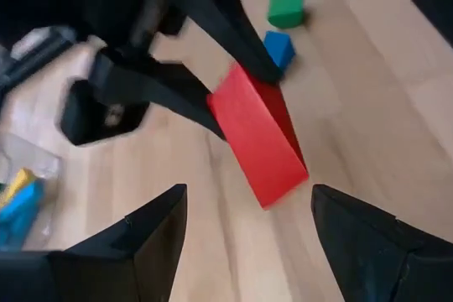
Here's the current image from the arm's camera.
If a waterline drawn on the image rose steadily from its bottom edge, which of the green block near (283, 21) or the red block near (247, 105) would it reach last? the green block
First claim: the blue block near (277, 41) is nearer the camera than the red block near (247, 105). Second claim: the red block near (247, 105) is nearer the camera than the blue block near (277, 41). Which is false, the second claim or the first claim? the first claim
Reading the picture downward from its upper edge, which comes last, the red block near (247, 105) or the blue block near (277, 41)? the red block
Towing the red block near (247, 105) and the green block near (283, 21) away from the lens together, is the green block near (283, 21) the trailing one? no
